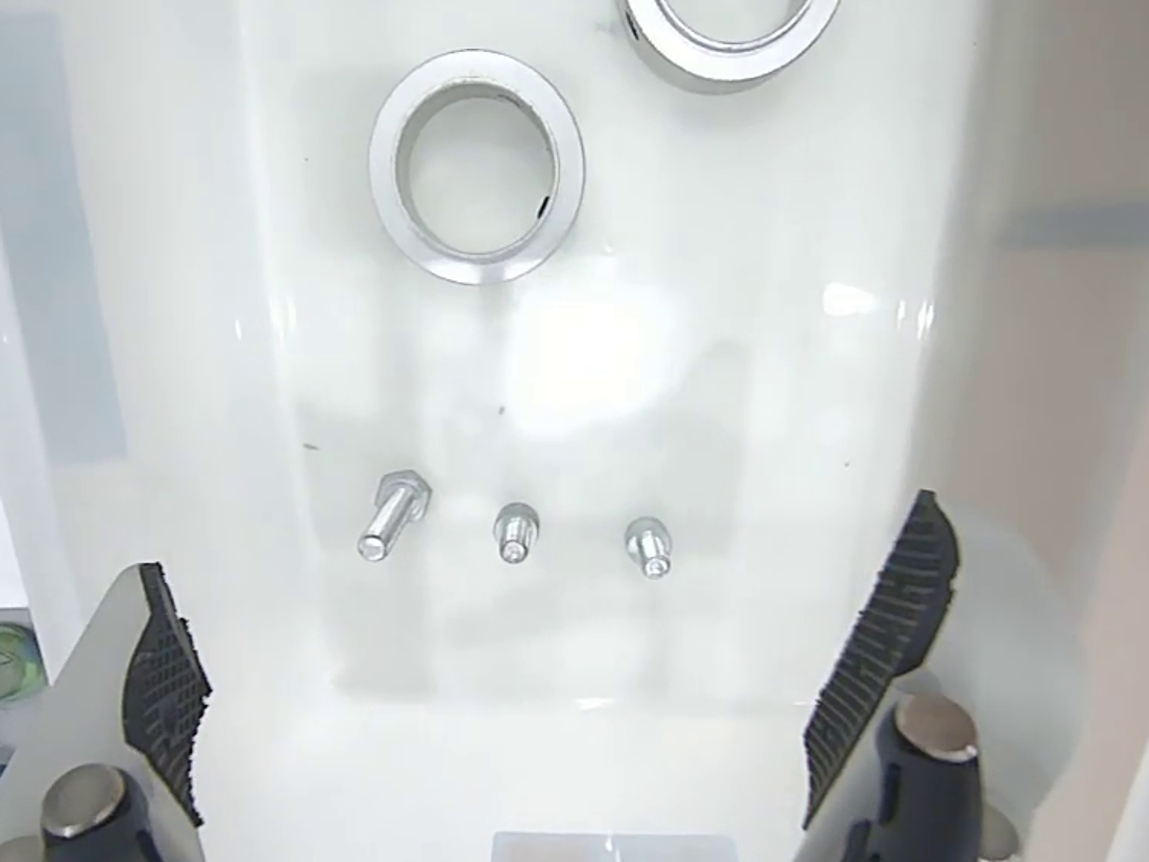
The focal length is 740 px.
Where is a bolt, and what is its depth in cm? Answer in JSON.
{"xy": [402, 501], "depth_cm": 20.2}
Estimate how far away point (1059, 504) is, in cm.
14.5
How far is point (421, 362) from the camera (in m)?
0.19
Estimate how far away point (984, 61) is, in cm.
16.1
